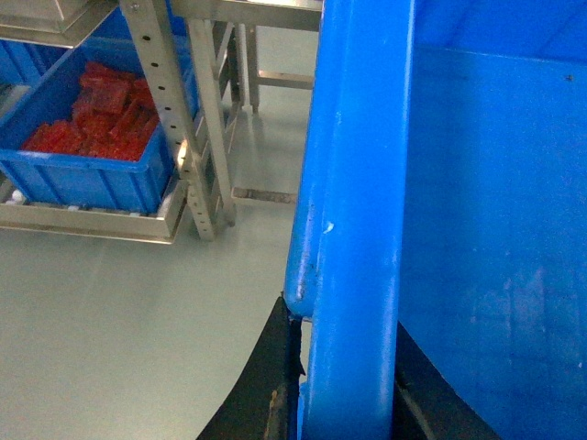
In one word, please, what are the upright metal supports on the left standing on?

Floor

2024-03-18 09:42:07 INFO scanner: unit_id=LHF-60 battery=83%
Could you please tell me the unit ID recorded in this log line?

LHF-60

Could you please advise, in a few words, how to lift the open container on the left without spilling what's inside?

Keep it level, using both hands

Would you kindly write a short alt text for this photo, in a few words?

Shiny blue object near a metal frame

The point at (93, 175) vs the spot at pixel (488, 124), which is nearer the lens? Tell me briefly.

The spot at pixel (488, 124) is nearer.

